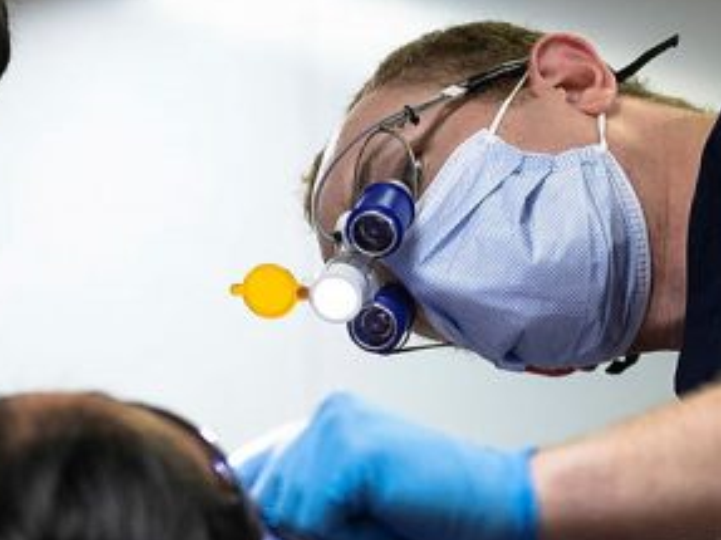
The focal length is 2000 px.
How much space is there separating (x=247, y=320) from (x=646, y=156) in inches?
74.1

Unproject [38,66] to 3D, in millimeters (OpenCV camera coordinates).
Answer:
(-672, -427, 4151)

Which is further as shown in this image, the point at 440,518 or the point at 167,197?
the point at 167,197

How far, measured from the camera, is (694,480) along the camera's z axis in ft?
3.77

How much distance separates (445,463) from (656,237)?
701 mm

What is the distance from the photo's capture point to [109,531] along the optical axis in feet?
3.41

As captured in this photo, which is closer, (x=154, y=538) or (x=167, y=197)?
(x=154, y=538)

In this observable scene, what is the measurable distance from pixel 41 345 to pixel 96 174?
1.18 feet

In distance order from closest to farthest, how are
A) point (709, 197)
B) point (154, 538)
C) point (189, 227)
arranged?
point (154, 538)
point (709, 197)
point (189, 227)

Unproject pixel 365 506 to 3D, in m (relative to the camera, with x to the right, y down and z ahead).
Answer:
(0.00, 0.14, 1.22)

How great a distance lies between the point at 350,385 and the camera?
3567 millimetres

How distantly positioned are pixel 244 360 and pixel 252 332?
0.05m

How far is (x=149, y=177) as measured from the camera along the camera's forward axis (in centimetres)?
391

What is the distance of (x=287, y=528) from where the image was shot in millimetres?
1252

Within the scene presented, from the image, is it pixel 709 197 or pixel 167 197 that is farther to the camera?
pixel 167 197

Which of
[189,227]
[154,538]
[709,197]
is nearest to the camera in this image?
[154,538]

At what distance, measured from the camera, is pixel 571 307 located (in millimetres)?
1843

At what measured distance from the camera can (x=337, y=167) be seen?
1.99 metres

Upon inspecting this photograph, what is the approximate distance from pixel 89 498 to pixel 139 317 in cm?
280

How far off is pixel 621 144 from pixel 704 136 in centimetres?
7

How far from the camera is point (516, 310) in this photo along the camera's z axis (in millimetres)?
1865

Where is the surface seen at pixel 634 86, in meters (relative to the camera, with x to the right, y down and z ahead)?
(0.27, -0.18, 2.04)

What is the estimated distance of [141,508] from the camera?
1.06m
